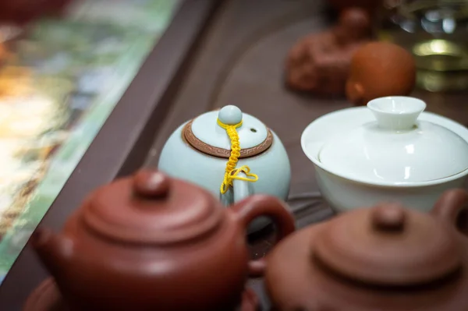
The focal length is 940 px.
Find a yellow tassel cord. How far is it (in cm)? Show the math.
Location: (234, 160)
Edge pixels: (231, 125), (232, 185)
Span in the image = √((232 - 231)² + (185 - 125)²) = 60 px
Real span ≈ 3.6 cm
Depth = focal length × real span / span in the image = 940 × 3.6 / 60 = 56.4 cm
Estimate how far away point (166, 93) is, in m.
0.797
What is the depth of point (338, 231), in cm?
46.5
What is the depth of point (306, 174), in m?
0.691
